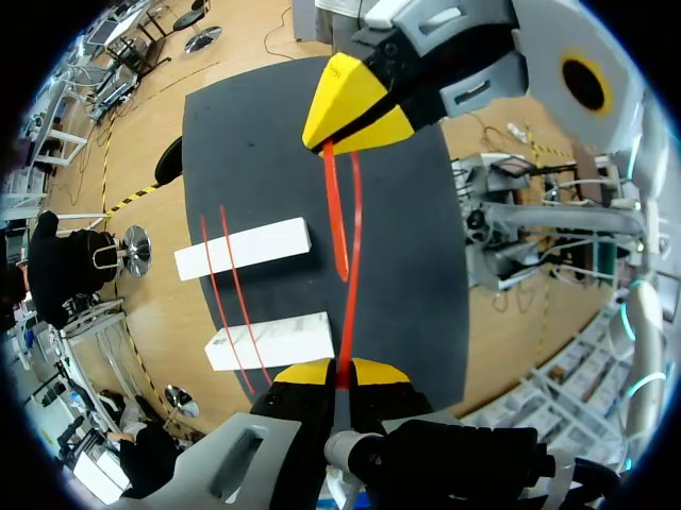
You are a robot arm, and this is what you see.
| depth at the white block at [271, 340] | 0.412 meters. |
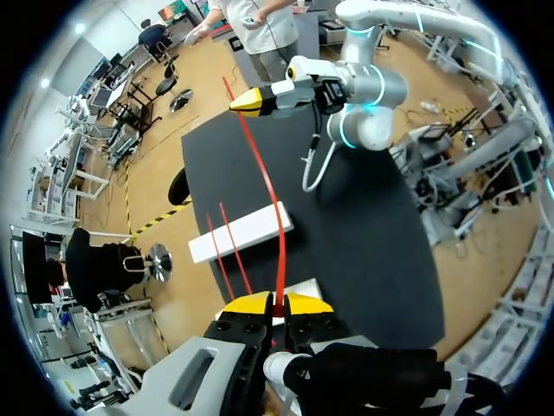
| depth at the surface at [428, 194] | 1.043 meters. |
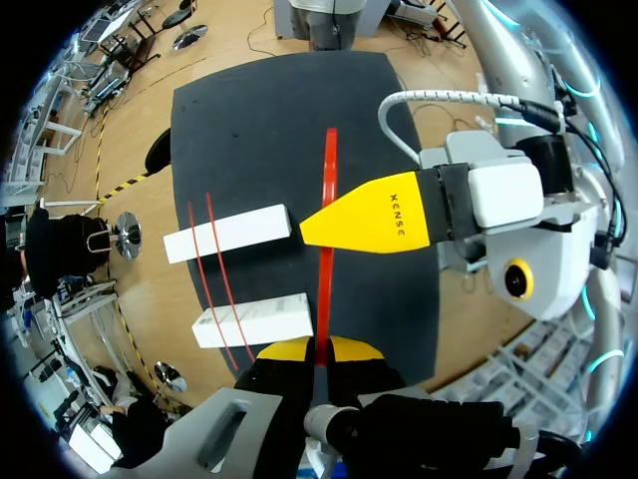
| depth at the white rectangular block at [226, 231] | 0.379 meters. |
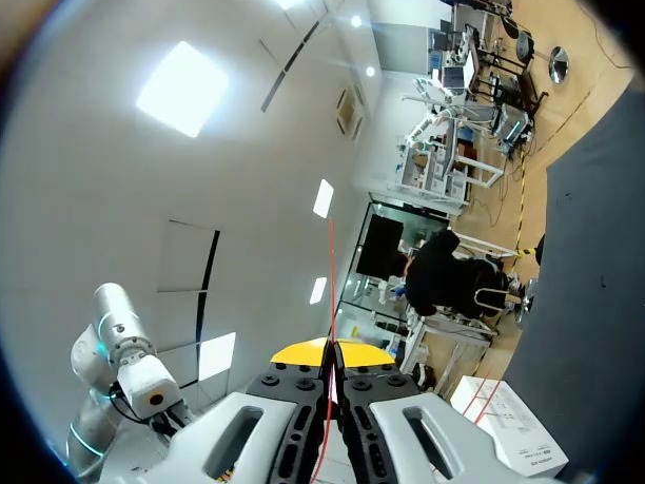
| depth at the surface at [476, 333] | 1.617 meters. |
